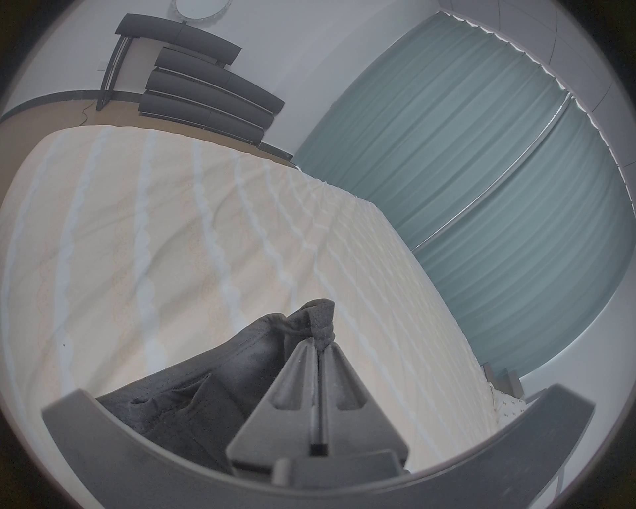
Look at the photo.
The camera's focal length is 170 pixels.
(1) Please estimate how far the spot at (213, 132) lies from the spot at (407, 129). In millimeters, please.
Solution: 1721 mm.
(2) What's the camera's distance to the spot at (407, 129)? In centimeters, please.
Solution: 119.4 cm.
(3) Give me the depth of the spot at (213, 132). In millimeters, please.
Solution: 1183 mm.
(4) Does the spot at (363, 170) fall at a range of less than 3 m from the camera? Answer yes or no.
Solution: Yes.
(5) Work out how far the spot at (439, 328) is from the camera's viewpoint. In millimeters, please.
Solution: 527 mm.
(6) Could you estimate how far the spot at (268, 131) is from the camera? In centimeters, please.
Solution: 149.1 cm.
